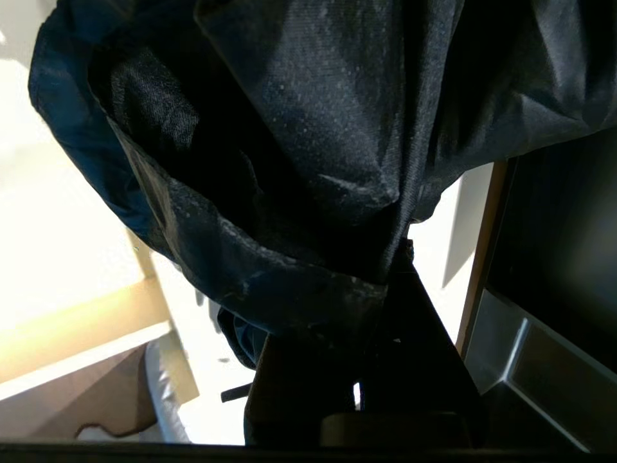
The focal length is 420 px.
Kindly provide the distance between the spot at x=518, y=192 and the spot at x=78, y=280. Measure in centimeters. 43cm.
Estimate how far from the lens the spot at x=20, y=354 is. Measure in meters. 0.34m.
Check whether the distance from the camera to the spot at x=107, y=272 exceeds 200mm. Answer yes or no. Yes.
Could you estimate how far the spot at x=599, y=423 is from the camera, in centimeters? 60cm.
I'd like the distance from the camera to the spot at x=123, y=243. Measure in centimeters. 36cm.
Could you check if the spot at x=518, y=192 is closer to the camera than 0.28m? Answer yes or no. No.
